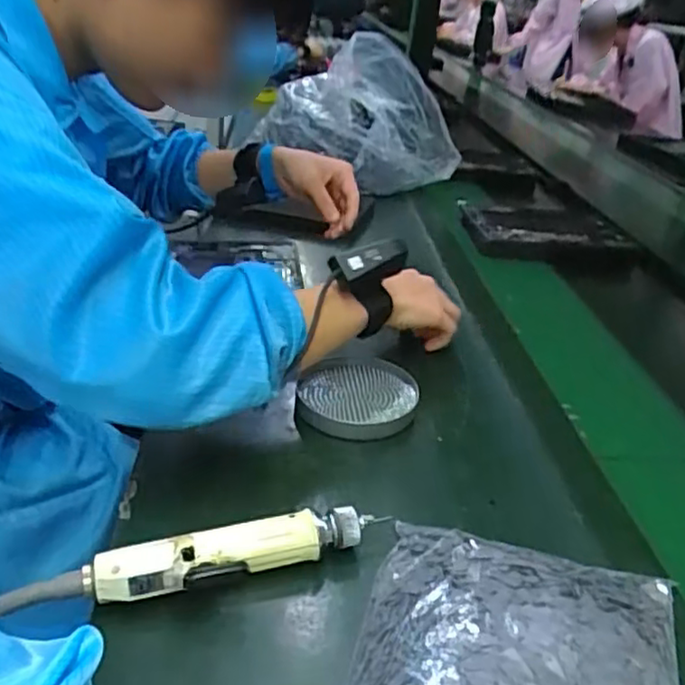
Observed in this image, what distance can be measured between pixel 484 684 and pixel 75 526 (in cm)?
47.8

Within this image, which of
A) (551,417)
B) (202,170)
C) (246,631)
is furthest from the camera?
(202,170)

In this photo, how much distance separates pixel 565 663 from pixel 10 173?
1.454 ft

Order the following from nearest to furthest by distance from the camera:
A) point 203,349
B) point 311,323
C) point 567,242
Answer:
point 203,349 → point 311,323 → point 567,242

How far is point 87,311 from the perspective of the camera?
0.43 metres

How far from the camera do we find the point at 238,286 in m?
0.50

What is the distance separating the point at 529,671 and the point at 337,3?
1.794 feet

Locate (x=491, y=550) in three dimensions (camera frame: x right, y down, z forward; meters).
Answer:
(0.102, 0.142, 0.448)

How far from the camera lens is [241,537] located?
0.43 metres

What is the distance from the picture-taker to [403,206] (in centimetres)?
126.8

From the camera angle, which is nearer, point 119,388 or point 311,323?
point 119,388

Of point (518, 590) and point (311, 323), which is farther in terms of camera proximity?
point (311, 323)

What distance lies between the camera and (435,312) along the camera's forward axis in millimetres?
702

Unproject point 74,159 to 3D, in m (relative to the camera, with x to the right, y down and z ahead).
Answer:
(-0.187, -0.128, 0.457)

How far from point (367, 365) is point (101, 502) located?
0.32 m

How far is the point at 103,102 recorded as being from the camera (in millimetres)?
763

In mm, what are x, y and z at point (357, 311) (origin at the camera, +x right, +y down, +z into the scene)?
(14, -28, 599)

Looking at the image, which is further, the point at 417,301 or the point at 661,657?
the point at 417,301

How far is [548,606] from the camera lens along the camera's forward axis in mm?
403

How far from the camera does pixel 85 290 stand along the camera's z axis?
1.410 feet

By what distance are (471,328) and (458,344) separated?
0.04 metres

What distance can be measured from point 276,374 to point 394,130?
3.158 ft

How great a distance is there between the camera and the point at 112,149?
814 mm
